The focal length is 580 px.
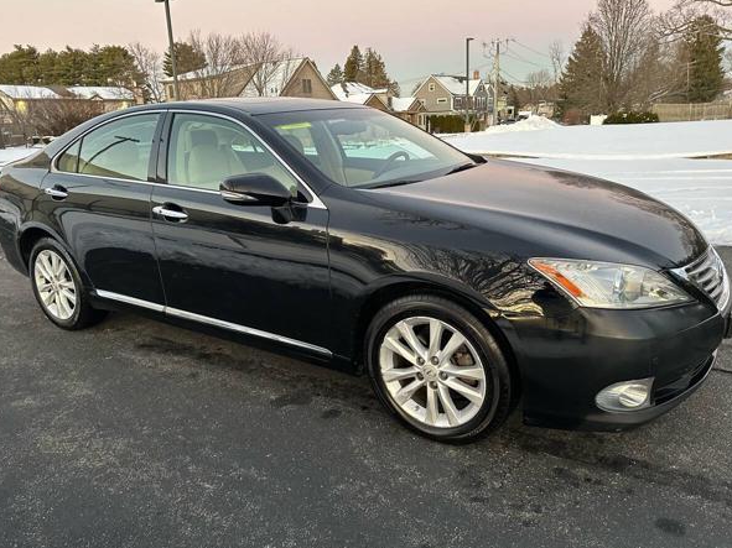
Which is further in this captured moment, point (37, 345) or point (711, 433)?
point (37, 345)

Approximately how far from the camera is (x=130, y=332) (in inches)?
168

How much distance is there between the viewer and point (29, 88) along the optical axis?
51.4 meters

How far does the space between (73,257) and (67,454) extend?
64.0 inches

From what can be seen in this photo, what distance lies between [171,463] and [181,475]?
0.40 feet

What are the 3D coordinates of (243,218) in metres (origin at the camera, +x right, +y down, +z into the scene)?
(-0.63, -0.29, 2.99)

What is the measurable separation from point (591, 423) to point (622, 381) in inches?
8.7

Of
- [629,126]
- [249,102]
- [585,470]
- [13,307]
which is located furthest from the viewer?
[629,126]

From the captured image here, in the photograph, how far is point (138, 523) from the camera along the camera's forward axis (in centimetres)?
229

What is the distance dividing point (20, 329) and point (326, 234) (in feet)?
9.89

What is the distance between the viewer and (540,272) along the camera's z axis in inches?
90.2

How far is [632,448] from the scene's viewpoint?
260 cm

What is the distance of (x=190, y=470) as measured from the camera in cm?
262

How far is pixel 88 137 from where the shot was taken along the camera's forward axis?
4.00 m

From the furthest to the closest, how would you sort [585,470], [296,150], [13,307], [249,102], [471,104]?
[471,104]
[13,307]
[249,102]
[296,150]
[585,470]

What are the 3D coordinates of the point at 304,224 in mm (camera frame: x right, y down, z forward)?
(-298, -238, 2801)

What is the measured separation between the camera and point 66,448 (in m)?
2.83

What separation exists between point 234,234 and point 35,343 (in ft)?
6.97

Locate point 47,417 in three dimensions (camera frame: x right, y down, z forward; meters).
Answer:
(-1.70, 0.77, 3.13)

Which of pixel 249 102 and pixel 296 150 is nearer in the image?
pixel 296 150

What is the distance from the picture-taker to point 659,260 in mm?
2411

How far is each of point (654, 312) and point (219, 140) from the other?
2.37 meters

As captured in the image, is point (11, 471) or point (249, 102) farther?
point (249, 102)
